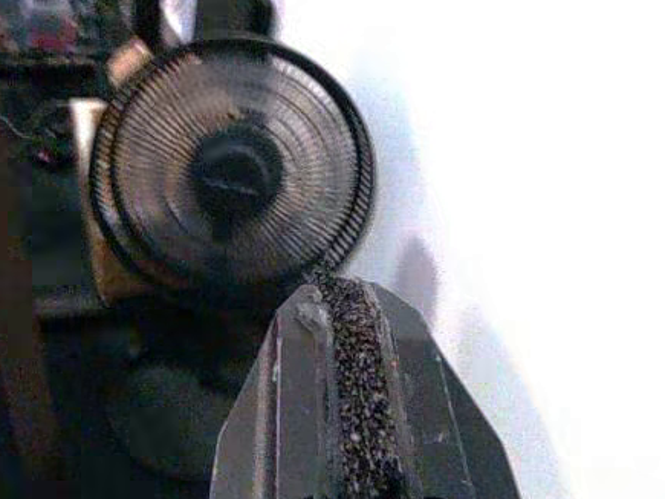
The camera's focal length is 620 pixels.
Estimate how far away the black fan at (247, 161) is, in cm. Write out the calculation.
Actual size ≈ 31.6 cm
Endpoints: (111, 246), (348, 99)
Size in the image = sqrt((348 - 111)^2 + (246 - 99)^2) = 279 px
Depth = focal length * actual size / size in the image = 620 * 31.6 / 279 = 70.2 cm
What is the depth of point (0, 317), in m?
0.548
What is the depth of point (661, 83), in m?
0.435
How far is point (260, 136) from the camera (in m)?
0.724
